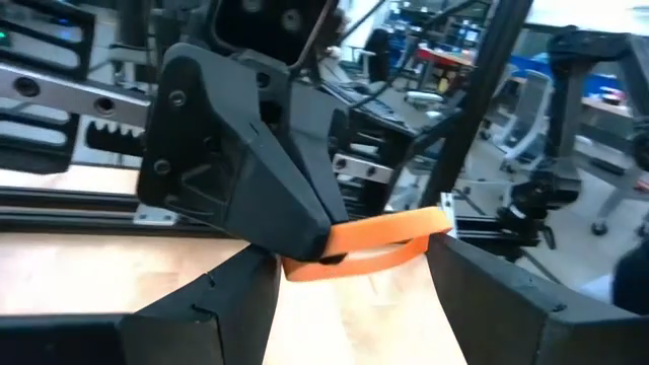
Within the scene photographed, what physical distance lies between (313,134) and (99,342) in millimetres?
103

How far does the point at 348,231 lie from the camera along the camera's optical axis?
85mm

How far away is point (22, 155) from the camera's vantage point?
11.9 centimetres

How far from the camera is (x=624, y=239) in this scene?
278.2cm

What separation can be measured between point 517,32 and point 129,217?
0.562m

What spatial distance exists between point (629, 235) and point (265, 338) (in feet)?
12.727

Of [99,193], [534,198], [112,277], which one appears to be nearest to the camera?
[112,277]

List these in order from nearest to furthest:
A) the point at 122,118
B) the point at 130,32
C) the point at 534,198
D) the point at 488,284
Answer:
1. the point at 488,284
2. the point at 122,118
3. the point at 534,198
4. the point at 130,32

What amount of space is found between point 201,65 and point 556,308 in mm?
112

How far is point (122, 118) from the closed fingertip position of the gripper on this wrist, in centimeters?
9.7

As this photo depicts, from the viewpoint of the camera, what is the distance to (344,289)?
0.432 m

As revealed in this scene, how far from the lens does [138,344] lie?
37 millimetres

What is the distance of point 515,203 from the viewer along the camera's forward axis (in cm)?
63.5

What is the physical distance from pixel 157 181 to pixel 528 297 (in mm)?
109

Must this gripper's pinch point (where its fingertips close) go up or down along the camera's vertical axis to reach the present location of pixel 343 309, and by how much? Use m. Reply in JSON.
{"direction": "down", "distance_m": 0.133}

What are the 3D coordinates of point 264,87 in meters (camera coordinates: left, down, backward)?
(0.025, -0.040, -0.132)

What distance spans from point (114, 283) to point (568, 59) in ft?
2.447

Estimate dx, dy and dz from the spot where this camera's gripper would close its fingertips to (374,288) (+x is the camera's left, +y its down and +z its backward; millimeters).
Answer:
(-55, 121, -337)

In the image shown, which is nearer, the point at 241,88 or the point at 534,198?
the point at 241,88

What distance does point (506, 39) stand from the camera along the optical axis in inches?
16.43

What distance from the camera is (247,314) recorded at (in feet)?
0.237

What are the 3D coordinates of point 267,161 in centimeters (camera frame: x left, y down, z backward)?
(1.7, -0.7, -9.2)

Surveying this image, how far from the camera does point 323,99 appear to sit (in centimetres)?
14.3

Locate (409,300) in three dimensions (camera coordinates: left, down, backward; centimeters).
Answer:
(-11.1, 15.5, -44.1)

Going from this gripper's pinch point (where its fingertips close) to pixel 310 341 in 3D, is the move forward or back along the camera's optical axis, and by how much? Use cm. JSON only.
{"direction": "forward", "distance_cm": 24.5}

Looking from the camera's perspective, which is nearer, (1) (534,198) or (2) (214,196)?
(2) (214,196)

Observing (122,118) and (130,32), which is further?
(130,32)
